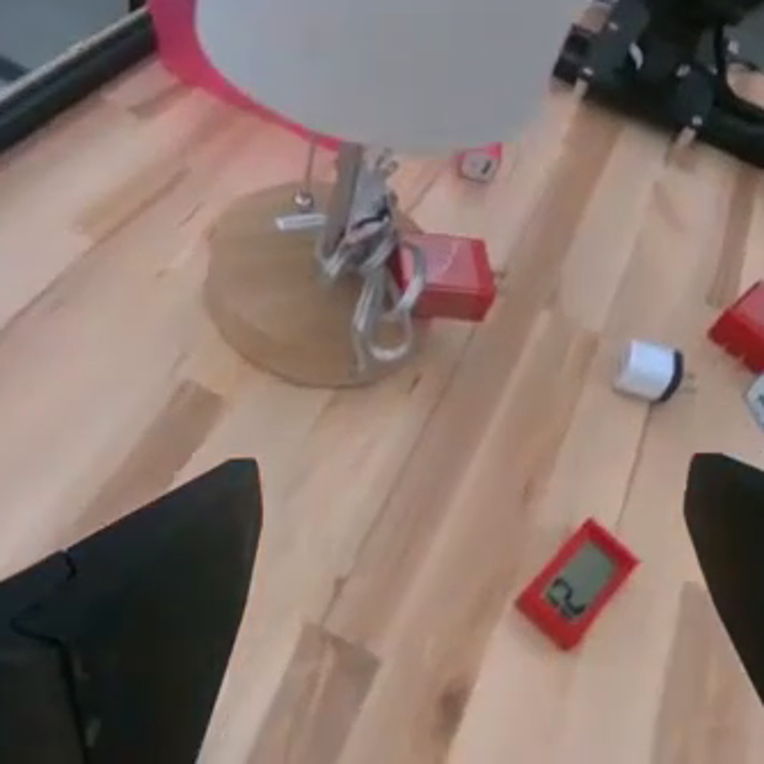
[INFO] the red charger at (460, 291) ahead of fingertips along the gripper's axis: 31.3 cm.
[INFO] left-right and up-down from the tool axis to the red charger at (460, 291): Right: 1.4 cm, down: 5.2 cm.
